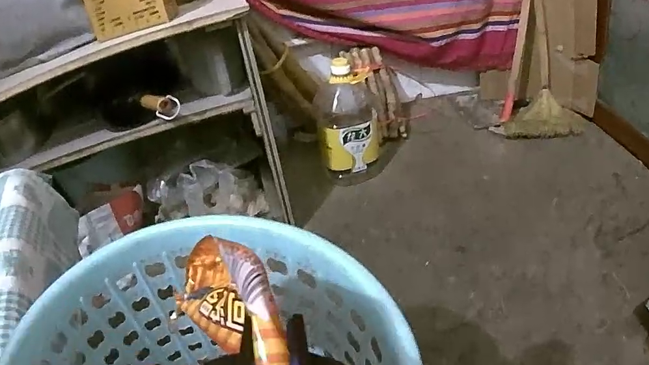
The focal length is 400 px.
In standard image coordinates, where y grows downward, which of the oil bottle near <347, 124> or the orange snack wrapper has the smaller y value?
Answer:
the oil bottle
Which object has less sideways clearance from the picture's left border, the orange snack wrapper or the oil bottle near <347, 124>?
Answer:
the orange snack wrapper
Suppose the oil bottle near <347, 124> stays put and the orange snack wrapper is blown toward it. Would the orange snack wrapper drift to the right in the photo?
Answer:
yes
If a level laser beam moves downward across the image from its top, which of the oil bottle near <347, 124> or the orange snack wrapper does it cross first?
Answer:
the oil bottle
